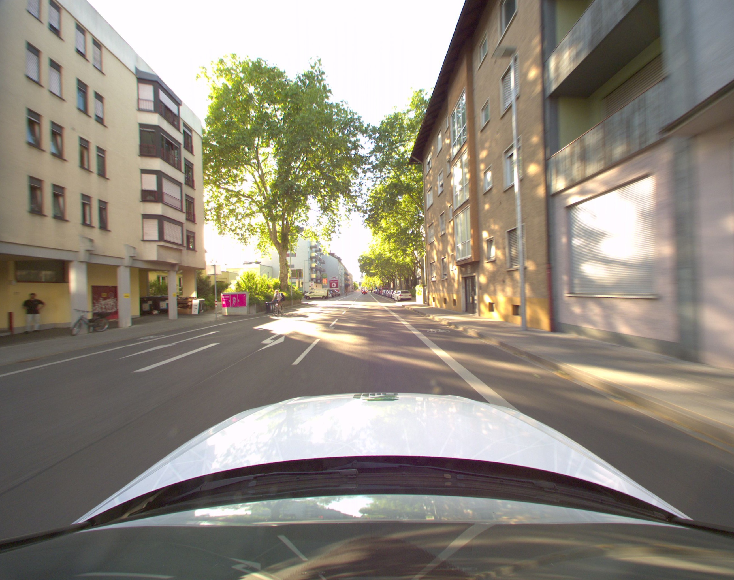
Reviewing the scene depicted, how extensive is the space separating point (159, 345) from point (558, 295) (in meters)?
12.3

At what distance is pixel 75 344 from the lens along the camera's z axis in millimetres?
9957

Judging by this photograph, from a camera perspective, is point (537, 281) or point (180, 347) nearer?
point (180, 347)

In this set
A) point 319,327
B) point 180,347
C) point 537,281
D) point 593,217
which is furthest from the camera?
point 319,327

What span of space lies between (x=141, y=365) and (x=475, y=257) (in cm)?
1242

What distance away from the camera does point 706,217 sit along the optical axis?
14.3 feet

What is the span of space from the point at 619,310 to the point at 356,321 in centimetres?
918

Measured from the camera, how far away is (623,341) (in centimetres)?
590

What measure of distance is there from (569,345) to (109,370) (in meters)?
9.97

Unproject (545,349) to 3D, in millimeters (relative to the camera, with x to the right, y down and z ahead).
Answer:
(3667, 1267, 5796)

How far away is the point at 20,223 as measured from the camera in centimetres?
1039

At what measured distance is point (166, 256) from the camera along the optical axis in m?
17.1

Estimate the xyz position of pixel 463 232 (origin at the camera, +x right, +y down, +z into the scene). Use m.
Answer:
(4.71, -2.83, 14.23)

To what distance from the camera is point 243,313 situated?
22.2 metres

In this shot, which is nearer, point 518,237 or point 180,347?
point 180,347

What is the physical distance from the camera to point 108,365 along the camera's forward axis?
20.7 ft

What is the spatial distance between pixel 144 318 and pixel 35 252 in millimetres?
7944

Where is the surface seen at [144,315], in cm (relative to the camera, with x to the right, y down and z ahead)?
(-1653, 191, 1996)

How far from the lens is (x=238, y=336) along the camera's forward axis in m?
9.81

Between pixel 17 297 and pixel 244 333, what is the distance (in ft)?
38.7

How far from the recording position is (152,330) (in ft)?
42.9

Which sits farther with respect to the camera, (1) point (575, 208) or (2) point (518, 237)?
(2) point (518, 237)

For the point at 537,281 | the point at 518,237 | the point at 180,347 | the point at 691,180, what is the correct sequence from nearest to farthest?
the point at 691,180 → the point at 180,347 → the point at 537,281 → the point at 518,237
